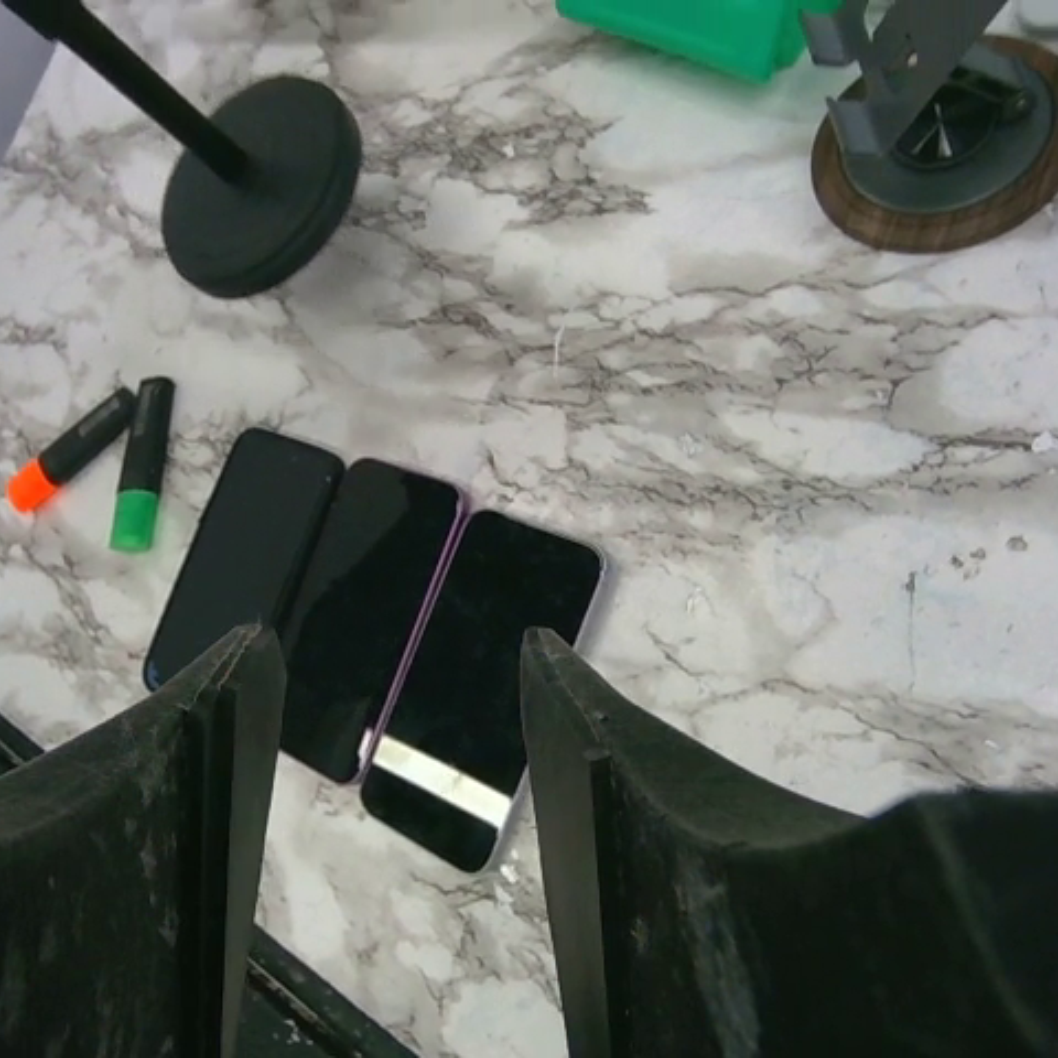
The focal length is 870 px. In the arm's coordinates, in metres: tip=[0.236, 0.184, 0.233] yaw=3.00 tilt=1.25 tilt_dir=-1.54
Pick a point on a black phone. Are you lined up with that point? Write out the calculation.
Black phone: at (258, 527)
Going straight down, the gripper lands at: (683, 748)
Offset right in the image ≈ -0.198 m
Offset up in the image ≈ 0.120 m
Image right, in the arm's axes = (cos(yaw), sin(yaw)) = (cos(3.00), sin(3.00)) = (-0.990, 0.141)
Image up, in the arm's axes = (-sin(yaw), cos(yaw)) = (-0.141, -0.990)
Move = offset right × image right + offset up × image up = -0.198 × (-0.990, 0.141) + 0.120 × (-0.141, -0.990) = (0.179, -0.147) m
New position = tip + move = (0.236, 0.184) + (0.179, -0.147) = (0.415, 0.037) m
Length of the move = √(0.179² + (-0.147)²) = 0.232 m
Lined up (within 0.02 m)? 0.232 ≥ 0.02, so no
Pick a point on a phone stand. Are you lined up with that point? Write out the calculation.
Phone stand: at (258, 192)
Going straight down, the gripper lands at: (683, 748)
Offset right in the image ≈ -0.145 m
Offset up in the image ≈ 0.250 m
Image right, in the arm's axes = (cos(yaw), sin(yaw)) = (cos(3.00), sin(3.00)) = (-0.990, 0.141)
Image up, in the arm's axes = (-sin(yaw), cos(yaw)) = (-0.141, -0.990)
Move = offset right × image right + offset up × image up = -0.145 × (-0.990, 0.141) + 0.250 × (-0.141, -0.990) = (0.108, -0.268) m
New position = tip + move = (0.236, 0.184) + (0.108, -0.268) = (0.344, -0.084) m
Length of the move = √(0.108² + (-0.268)²) = 0.289 m
Lined up (within 0.02 m)? 0.289 ≥ 0.02, so no
